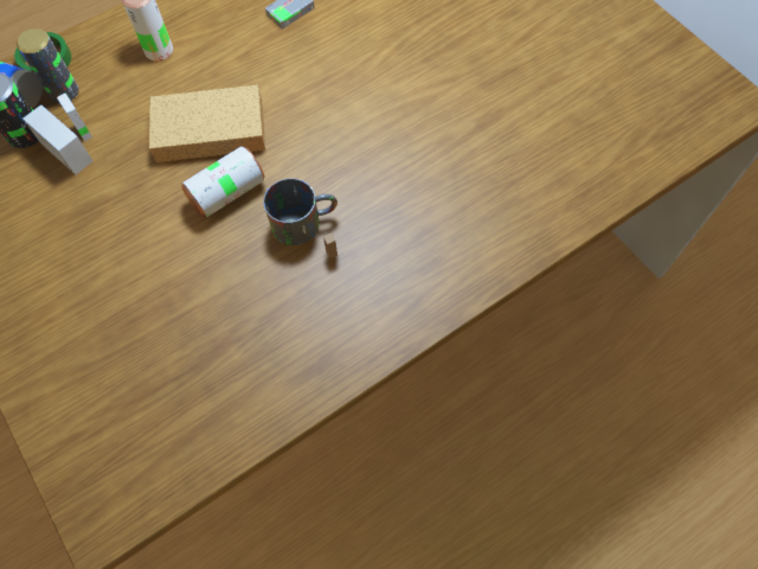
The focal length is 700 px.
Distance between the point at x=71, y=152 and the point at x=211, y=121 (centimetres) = 23.4
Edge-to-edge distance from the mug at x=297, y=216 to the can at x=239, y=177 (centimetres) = 4.8
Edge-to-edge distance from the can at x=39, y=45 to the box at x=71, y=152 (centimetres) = 5.7
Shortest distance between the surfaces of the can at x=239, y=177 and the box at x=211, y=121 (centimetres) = 2.1
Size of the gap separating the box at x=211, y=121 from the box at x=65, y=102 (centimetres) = 11.2
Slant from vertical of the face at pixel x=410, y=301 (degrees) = 90
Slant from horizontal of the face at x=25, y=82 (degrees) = 89
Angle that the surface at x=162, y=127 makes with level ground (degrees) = 0
